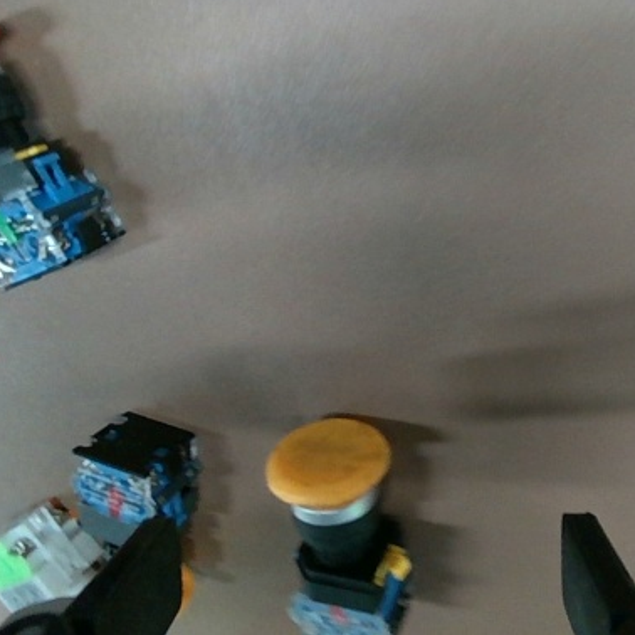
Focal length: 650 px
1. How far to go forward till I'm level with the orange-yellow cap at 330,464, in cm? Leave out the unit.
3
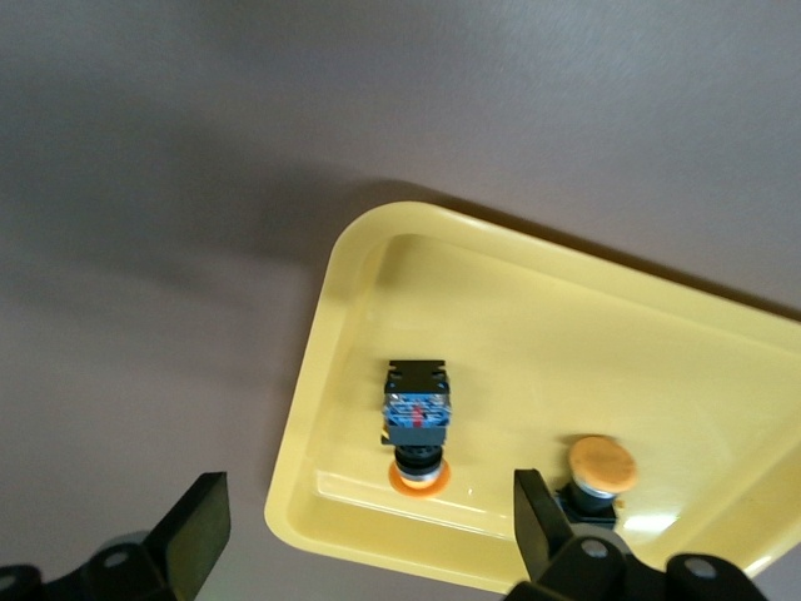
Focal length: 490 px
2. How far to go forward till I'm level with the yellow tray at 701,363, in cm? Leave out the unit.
11
